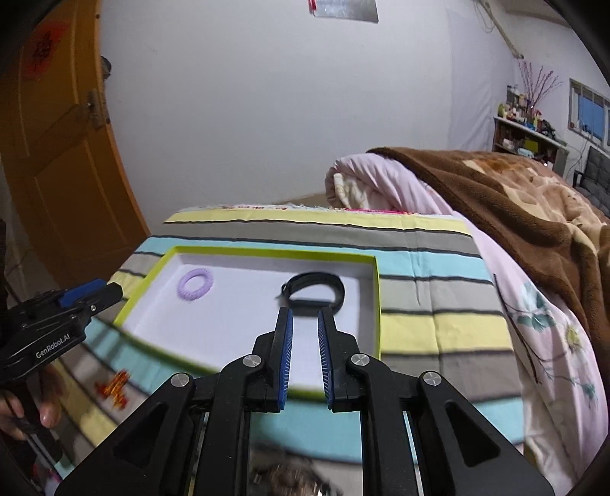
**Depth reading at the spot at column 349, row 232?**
34.7 centimetres

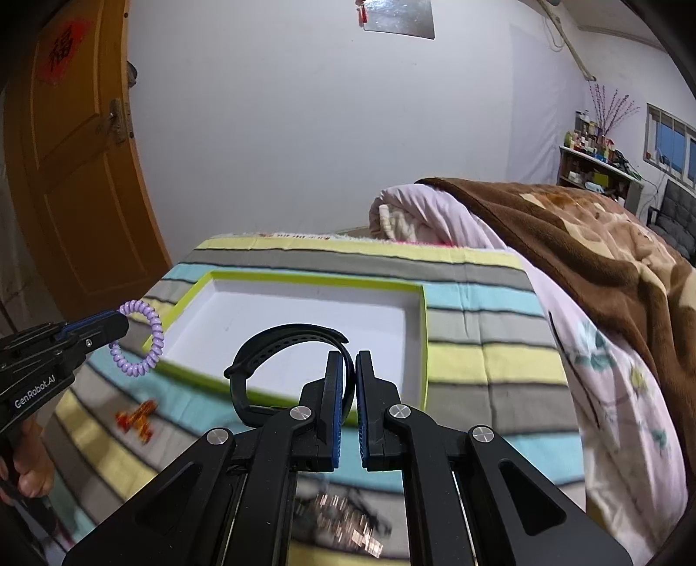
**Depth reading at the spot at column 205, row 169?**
105.9 centimetres

